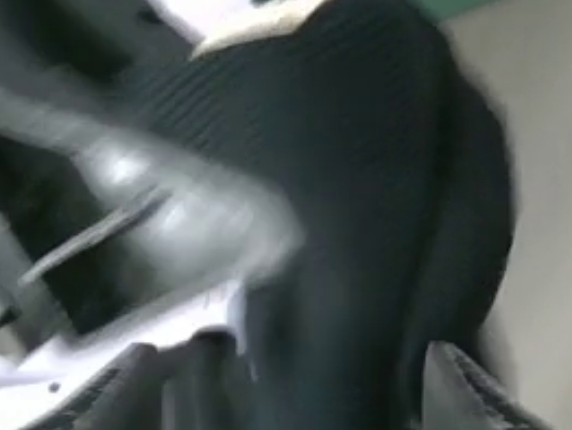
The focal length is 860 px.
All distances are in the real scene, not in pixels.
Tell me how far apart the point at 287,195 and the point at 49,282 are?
78mm

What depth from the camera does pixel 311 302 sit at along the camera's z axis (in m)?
0.150

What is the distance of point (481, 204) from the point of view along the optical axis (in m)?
0.143

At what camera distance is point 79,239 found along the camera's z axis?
0.194 m

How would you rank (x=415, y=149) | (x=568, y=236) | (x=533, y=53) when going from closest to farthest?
(x=415, y=149)
(x=568, y=236)
(x=533, y=53)

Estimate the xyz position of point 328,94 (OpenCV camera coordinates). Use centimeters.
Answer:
(0.7, -2.0, 14.1)

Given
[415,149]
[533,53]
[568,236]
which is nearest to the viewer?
[415,149]

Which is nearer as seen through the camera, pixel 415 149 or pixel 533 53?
pixel 415 149

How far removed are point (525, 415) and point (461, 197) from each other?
45mm

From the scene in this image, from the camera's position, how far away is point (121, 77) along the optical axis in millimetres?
202

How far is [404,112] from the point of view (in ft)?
0.461

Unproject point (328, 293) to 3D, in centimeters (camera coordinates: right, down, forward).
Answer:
(0.7, 1.4, 14.7)

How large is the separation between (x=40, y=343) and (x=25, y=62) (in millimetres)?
66

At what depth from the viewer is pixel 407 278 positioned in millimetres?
144

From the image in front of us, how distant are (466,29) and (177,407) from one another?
27.7 cm

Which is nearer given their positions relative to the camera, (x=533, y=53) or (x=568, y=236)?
(x=568, y=236)

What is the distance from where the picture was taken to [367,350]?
0.485ft

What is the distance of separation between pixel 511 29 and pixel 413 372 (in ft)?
1.156

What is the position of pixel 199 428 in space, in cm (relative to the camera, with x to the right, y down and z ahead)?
(-4.9, 12.3, 49.0)

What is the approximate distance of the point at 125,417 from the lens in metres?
0.108

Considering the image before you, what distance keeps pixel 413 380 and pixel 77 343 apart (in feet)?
0.297

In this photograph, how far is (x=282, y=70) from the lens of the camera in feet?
0.470
